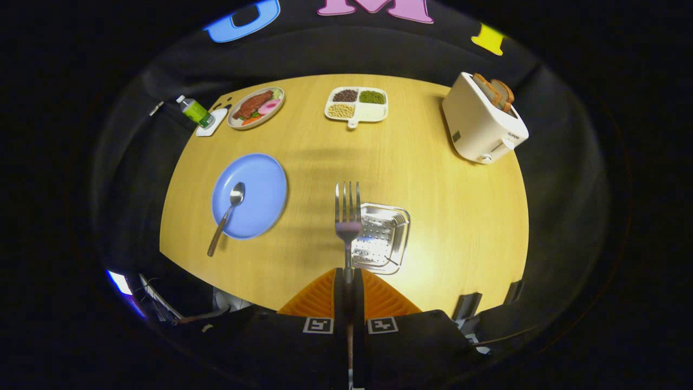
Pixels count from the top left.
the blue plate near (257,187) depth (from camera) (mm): 356
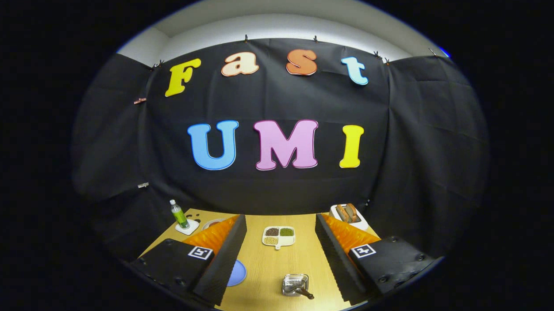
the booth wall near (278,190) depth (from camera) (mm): 884
